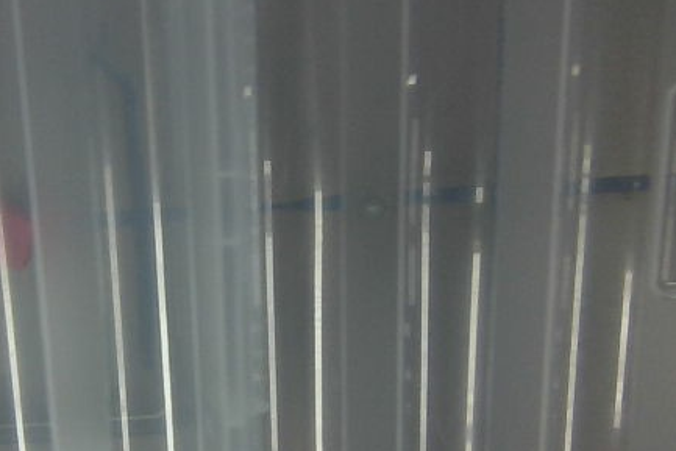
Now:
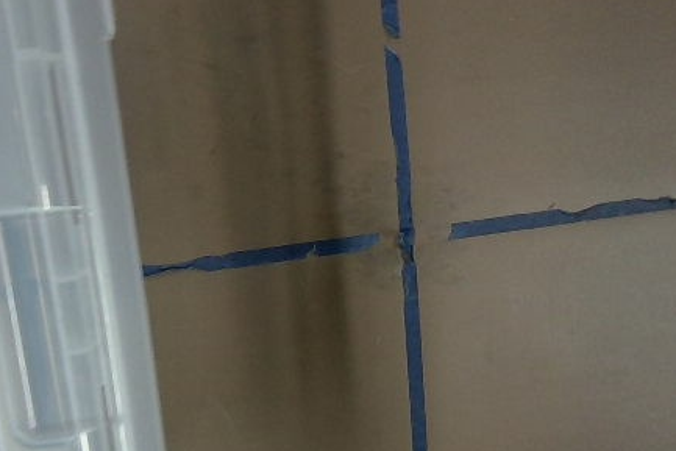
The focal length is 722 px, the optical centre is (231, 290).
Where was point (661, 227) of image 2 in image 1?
out of view
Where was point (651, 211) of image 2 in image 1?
out of view
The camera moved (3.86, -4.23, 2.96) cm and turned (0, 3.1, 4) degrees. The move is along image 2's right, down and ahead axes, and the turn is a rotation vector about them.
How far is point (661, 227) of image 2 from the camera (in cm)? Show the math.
Match in image 1: out of view, so can't triangulate
Estimated depth ≈ 47.0 cm
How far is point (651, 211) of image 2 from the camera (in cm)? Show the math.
Match in image 1: out of view, so can't triangulate
Estimated depth ≈ 46.6 cm
